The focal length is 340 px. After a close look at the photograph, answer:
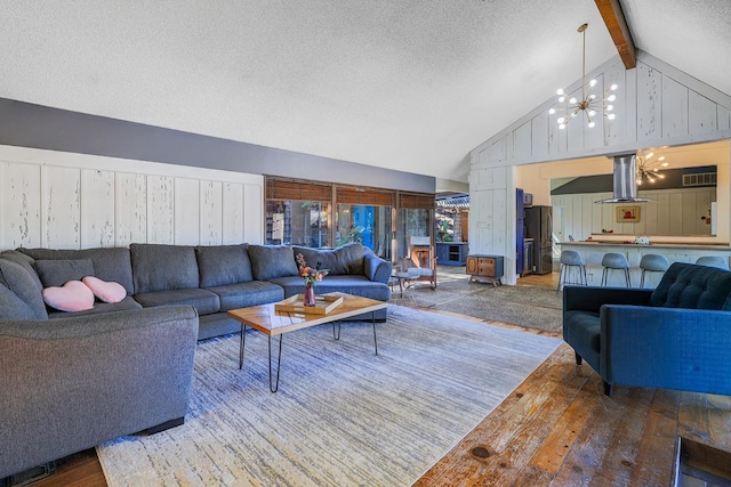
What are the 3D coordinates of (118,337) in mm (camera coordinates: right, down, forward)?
(-1209, 458, 1677)

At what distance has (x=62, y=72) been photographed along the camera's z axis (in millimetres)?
3164

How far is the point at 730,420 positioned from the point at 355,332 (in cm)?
287

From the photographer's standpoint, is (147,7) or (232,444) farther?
(147,7)

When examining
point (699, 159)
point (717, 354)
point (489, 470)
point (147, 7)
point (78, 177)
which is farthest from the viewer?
point (699, 159)

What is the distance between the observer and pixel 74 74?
321 cm

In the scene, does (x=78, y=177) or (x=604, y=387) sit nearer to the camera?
(x=604, y=387)

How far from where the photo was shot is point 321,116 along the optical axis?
15.9 ft

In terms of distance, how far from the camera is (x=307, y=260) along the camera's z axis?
4859 millimetres

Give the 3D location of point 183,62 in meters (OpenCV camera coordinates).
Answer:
(-1.80, -1.79, 3.38)

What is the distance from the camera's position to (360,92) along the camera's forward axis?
4.57m

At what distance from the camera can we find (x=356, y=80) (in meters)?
4.34

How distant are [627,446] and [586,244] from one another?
507cm

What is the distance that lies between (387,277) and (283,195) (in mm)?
2206

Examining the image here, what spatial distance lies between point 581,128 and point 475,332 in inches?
183

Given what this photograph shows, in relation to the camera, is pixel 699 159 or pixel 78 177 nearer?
pixel 78 177

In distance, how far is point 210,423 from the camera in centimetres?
203

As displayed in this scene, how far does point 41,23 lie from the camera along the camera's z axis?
2717 mm

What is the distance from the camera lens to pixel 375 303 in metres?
3.18

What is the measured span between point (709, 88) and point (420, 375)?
6.07 metres

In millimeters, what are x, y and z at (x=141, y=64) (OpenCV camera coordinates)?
(-2142, -1711, 3271)

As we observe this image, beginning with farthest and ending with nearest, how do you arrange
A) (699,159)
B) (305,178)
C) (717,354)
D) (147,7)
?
1. (699,159)
2. (305,178)
3. (147,7)
4. (717,354)

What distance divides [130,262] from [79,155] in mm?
1299
